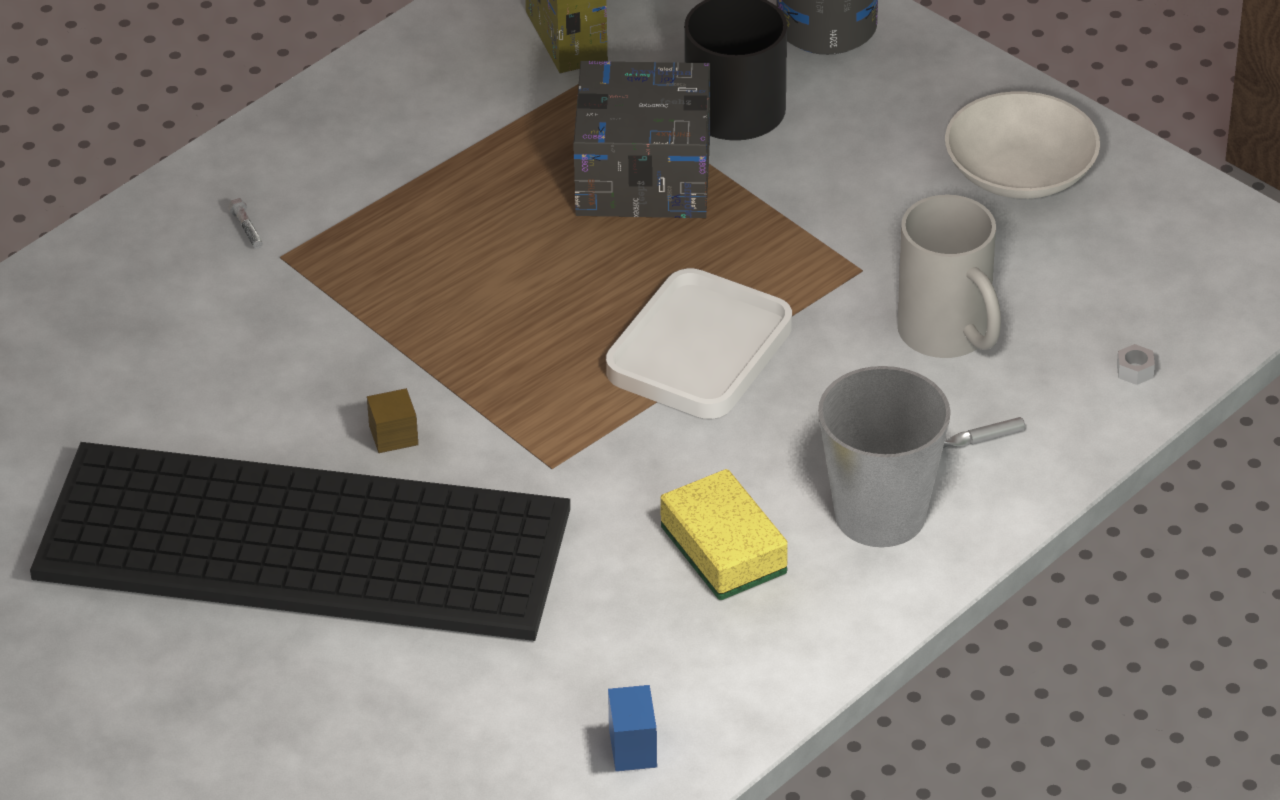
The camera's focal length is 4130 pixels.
Find the real distance, not the image one, between the box near x=642, y=139 and the mug near x=740, y=64. (in metres)
=> 0.12 meters
Report the depth value at the bowl near x=1022, y=144. (in metres)
=> 3.20 meters
Please tell me the depth of the box near x=642, y=139 as seen from the camera. (in metres)
=> 3.10 meters
I'd like the distance from the camera to point x=526, y=537. (in metres)
=> 2.88 meters
Estimate the distance from the camera to the cube near x=392, y=420. (in metres)
=> 2.95 meters
Tell me how far into the scene the mug near x=740, y=64 sits, measured from the camera. (in metres)
=> 3.16 meters
Give me the depth of point x=1166, y=85. (in metres)
=> 4.47 meters
